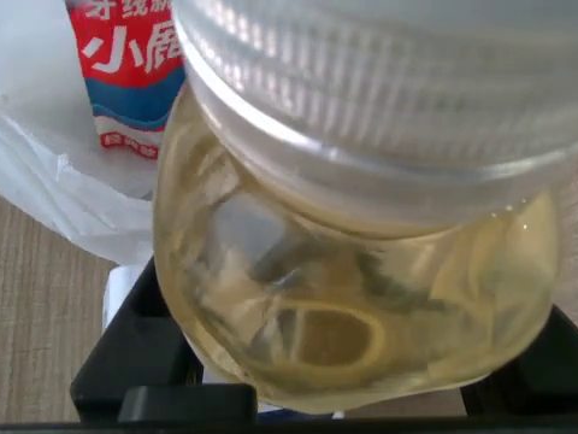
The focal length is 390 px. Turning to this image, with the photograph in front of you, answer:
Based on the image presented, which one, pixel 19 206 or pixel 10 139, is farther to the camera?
pixel 19 206

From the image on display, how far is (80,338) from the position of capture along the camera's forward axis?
22.0 cm

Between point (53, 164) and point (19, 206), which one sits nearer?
point (53, 164)

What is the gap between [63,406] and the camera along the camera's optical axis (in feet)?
0.662

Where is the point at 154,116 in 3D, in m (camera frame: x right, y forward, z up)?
(-0.092, 0.267, 0.069)

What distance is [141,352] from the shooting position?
0.075 meters

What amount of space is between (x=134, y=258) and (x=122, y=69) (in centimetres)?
11.3

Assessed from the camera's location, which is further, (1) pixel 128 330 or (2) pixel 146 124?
(2) pixel 146 124

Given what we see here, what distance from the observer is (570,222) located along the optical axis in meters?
0.316

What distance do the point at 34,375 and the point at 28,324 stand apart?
0.028 m

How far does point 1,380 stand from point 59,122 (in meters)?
0.150

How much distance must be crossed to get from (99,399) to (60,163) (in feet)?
0.477

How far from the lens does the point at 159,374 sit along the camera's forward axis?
0.071m

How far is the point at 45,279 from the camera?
0.745ft

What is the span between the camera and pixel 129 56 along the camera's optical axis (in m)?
0.221

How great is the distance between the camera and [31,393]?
7.86 inches

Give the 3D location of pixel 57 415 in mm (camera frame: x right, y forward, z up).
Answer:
(-119, 199, -102)

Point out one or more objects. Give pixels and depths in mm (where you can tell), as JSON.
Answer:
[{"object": "bottle", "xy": [367, 241]}, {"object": "bag", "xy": [6, 133], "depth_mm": 181}]
